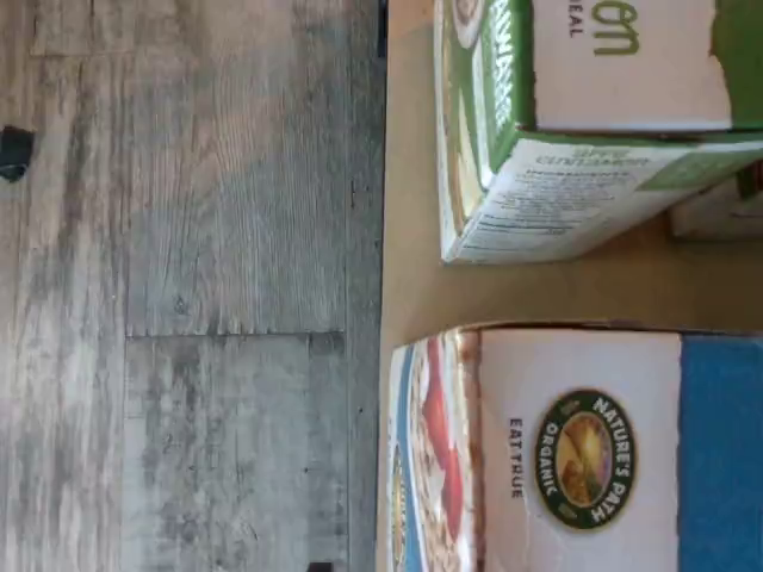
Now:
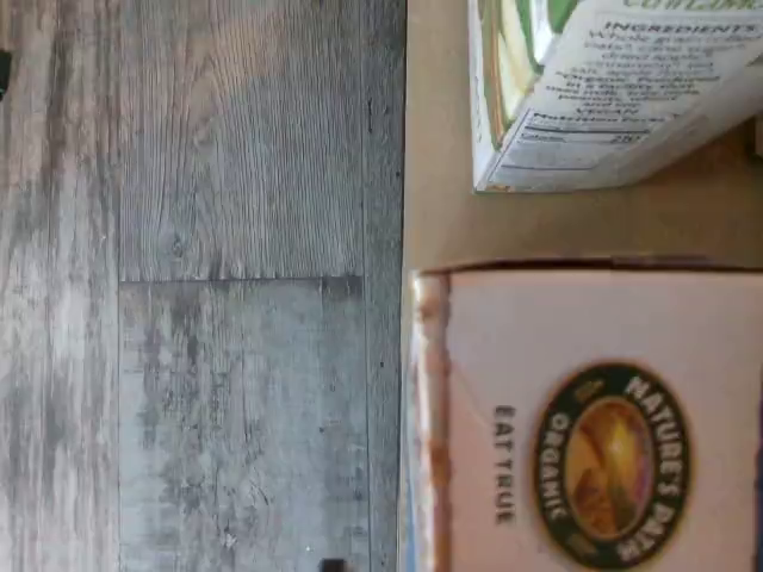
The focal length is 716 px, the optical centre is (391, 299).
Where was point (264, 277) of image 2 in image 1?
[257, 332]
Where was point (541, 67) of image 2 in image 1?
[487, 190]
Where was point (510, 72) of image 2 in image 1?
[466, 184]
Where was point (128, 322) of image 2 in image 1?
[133, 372]
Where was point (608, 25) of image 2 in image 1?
[528, 171]
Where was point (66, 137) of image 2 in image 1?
[81, 208]
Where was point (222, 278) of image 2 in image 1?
[219, 333]
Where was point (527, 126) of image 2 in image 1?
[480, 222]
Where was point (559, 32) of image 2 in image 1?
[497, 173]
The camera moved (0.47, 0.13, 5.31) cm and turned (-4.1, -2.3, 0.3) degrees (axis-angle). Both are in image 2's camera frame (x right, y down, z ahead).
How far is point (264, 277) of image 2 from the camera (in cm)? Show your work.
Same point in image 1: (257, 332)
Lens distortion: small
Corrected for the turn = (257, 332) rotated by (4.1, 2.3, -0.3) degrees = (287, 281)
Shift in x = 287 − 264 = 23 px
Pixels from centre = 287 − 391 = -104 px
Depth = (focal length × move right − pixels from centre × move ahead) / shift = (716 × 0.47 − (-104) × 5.31) / 23 = (336.52 − (-552.24)) / 23 = 888.76 / 23 = 38.6 cm
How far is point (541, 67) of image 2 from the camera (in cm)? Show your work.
Same point in image 1: (487, 190)
Lens distortion: small
Corrected for the turn = (487, 190) rotated by (4.1, 2.3, -0.3) degrees = (517, 135)
Shift in y = 135 − 67 = 68 px
Pixels from centre = 135 − 299 = -164 px
Depth = (focal length × move down − pixels from centre × move ahead) / shift = (716 × 0.13 − (-164) × 5.31) / 68 = (93.08 − (-870.84)) / 68 = 963.92 / 68 = 14.2 cm
